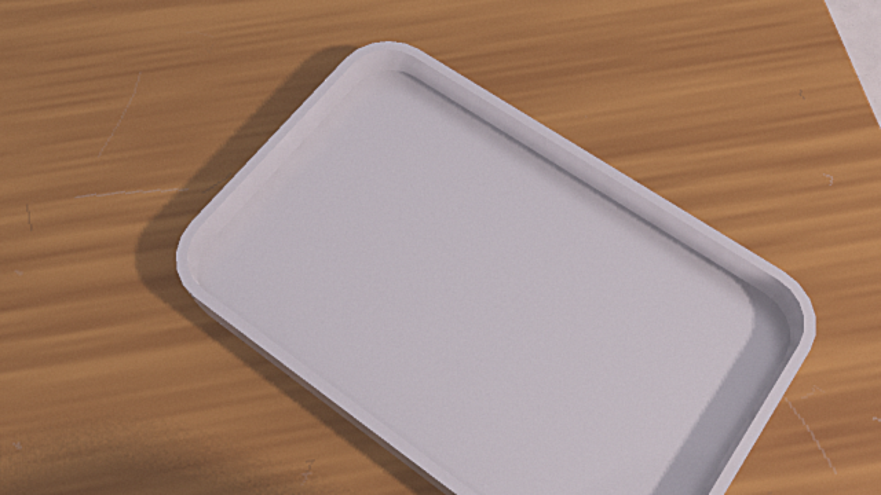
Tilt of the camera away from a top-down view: 24°
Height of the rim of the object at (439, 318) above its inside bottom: 0.012 metres
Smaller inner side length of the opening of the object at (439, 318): 0.102 metres
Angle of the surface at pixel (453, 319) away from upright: 90°
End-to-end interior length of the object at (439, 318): 0.162 metres
